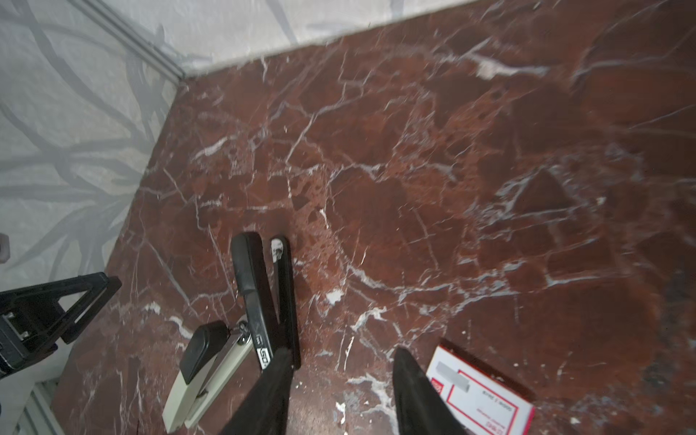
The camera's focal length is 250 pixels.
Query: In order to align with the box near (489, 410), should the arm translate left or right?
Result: Hmm, right.
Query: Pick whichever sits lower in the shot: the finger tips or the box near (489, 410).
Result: The box near (489, 410) is lower in the shot.
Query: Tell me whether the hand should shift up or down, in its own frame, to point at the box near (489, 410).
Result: In the gripper frame, pointing straight at the box near (489, 410) requires the gripper to move down.
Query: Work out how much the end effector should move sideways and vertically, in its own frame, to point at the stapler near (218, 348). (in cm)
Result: The gripper should go 12.9 centimetres left and 15.1 centimetres down.
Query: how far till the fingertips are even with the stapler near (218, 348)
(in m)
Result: It's 0.120 metres.
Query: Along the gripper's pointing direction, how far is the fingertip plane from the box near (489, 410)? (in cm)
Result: The box near (489, 410) is 4.3 centimetres ahead.
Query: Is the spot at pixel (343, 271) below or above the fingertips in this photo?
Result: The spot at pixel (343, 271) appears above the fingertips in the photo.
